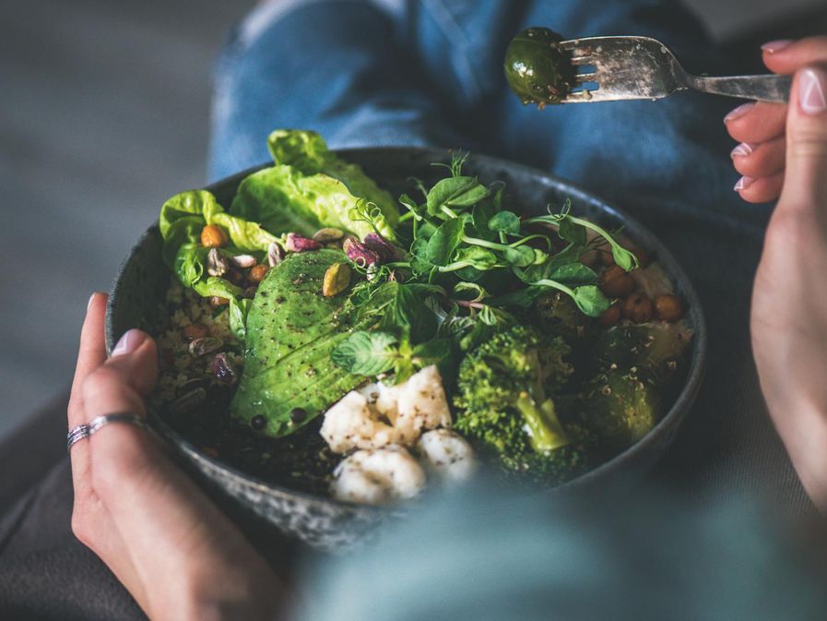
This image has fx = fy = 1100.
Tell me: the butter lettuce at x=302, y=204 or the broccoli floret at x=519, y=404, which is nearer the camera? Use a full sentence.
Of the broccoli floret at x=519, y=404 and the butter lettuce at x=302, y=204, the one nearer the lens is the broccoli floret.
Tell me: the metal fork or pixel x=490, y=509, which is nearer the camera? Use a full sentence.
Of pixel x=490, y=509 and the metal fork, the one nearer the lens is pixel x=490, y=509.
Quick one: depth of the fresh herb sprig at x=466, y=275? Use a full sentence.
The depth of the fresh herb sprig at x=466, y=275 is 36.8 centimetres.
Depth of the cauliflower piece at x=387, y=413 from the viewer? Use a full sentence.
The scene depth at the cauliflower piece at x=387, y=413 is 34.9 centimetres.
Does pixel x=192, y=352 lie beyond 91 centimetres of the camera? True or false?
false
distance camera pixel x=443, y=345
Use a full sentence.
The camera is separated from pixel x=443, y=345 by 35.2 centimetres.
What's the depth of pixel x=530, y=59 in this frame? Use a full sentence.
The depth of pixel x=530, y=59 is 39.1 centimetres.
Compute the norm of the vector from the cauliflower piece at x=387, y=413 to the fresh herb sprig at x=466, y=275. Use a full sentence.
Measured point to point, the cauliflower piece at x=387, y=413 and the fresh herb sprig at x=466, y=275 are 5.5 centimetres apart.
